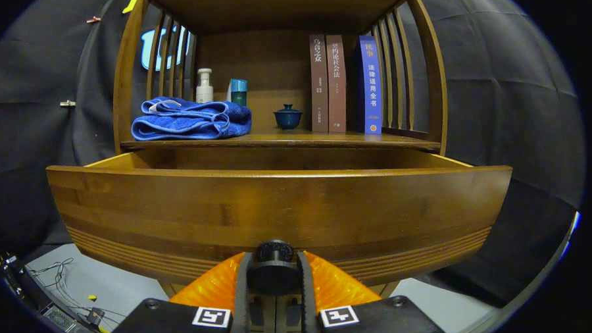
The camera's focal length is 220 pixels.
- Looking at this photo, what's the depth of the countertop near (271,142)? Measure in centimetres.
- 28.5 centimetres
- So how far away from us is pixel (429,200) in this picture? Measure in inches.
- 5.9 inches
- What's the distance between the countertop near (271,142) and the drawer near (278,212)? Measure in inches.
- 6.4 inches
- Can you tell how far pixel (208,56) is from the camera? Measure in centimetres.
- 54.8 centimetres
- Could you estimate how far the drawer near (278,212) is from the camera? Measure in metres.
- 0.141 metres
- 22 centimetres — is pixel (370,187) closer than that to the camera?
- Yep
